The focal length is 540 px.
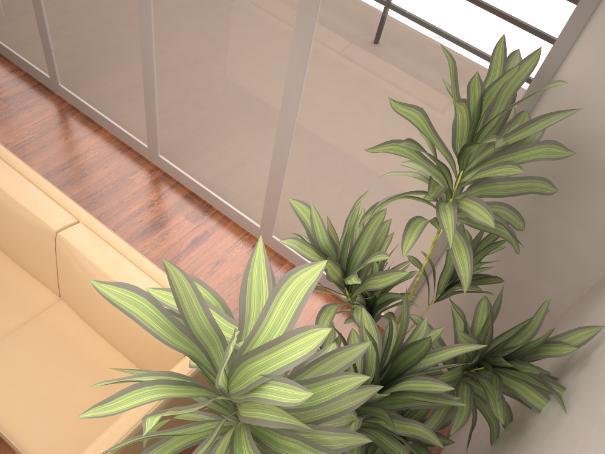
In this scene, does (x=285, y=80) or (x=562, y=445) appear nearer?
(x=562, y=445)

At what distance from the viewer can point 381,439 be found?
167 cm

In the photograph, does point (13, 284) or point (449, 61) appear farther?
point (13, 284)

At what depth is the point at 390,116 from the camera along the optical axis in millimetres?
2432

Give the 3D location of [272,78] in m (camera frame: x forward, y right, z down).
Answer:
(2.74, -0.15, -0.73)

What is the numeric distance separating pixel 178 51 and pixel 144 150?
0.99 m

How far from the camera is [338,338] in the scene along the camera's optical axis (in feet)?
7.58

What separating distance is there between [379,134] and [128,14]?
1664 millimetres

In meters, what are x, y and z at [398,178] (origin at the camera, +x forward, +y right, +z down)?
(2.59, 0.46, -0.23)

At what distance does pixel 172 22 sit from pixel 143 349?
1750mm

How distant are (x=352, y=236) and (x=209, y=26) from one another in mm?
1473

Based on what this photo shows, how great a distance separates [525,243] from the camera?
2362 mm

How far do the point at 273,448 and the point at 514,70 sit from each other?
110cm

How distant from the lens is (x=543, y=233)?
228cm

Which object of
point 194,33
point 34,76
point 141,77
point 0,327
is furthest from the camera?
point 34,76

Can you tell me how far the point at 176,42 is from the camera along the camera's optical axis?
9.93 ft

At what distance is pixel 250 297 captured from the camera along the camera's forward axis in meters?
1.06

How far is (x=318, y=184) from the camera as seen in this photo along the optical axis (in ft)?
9.69

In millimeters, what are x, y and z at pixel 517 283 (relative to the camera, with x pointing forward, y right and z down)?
(2499, 1005, 266)

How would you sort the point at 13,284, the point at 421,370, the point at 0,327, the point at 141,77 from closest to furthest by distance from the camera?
the point at 421,370
the point at 0,327
the point at 13,284
the point at 141,77

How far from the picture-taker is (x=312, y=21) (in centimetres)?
241

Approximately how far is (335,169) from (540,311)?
1.38m

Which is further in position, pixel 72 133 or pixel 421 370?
pixel 72 133
